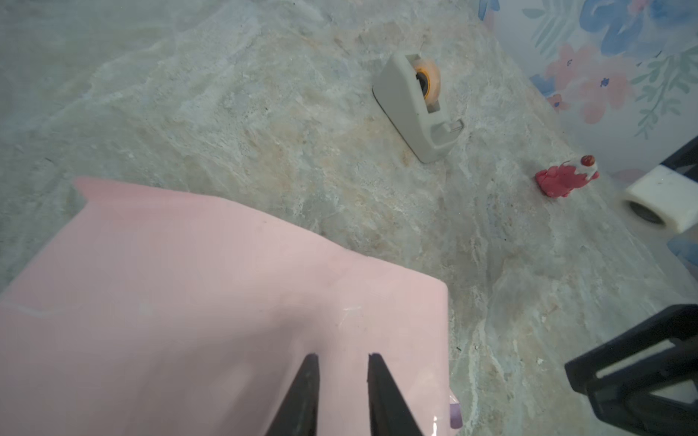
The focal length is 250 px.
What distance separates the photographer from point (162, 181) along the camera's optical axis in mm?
199

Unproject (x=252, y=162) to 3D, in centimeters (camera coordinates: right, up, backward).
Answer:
(-8.9, 4.8, -23.1)

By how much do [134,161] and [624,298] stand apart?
1.851 ft

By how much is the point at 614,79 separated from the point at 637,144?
0.113m

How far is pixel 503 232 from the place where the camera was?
0.998 feet

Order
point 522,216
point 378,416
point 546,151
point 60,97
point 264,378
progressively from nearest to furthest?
point 378,416 < point 264,378 < point 60,97 < point 522,216 < point 546,151

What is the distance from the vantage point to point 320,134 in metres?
0.270

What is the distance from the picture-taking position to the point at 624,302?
12.86 inches

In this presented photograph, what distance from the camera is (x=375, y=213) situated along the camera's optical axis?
0.253 meters

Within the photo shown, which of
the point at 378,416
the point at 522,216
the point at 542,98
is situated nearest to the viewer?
the point at 378,416

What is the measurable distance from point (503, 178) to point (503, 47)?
0.381 meters

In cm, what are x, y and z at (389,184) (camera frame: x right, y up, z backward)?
(4.3, 3.3, -27.4)

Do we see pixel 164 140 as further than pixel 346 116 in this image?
No

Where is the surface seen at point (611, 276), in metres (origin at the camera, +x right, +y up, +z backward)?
(0.350, -0.073, -0.338)

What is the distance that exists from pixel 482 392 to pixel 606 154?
1.700ft

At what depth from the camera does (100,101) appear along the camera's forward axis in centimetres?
20.8

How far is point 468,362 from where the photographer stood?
0.223 meters

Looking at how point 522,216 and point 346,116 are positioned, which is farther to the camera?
point 522,216

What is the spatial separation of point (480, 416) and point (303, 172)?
25.3 cm

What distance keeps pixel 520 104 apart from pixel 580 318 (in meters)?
0.329

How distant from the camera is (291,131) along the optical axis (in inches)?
10.22

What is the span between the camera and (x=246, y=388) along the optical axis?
0.106m

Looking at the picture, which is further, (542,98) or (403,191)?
(542,98)
